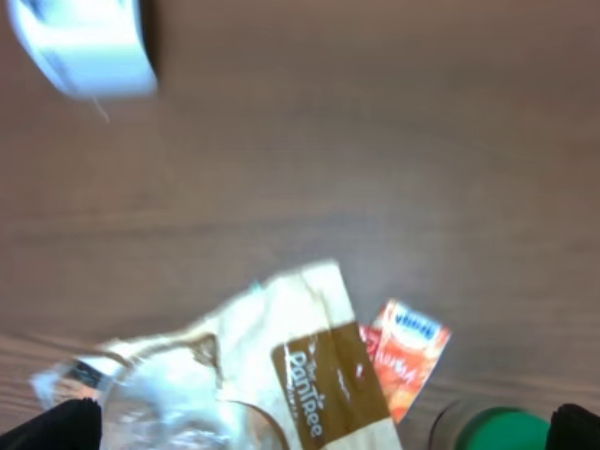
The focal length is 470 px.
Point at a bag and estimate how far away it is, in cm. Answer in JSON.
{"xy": [287, 387], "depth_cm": 29.2}
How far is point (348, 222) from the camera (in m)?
0.374
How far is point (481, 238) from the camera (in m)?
0.370
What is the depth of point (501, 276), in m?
0.363
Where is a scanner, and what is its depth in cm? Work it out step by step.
Location: (85, 39)
Edges: (25, 49), (159, 49)
Span in the image = 159 - 25 = 134 px
Physical span ~ 10.3 cm
Depth = focal length * physical span / span in the image = 470 * 10.3 / 134 = 36.1 cm
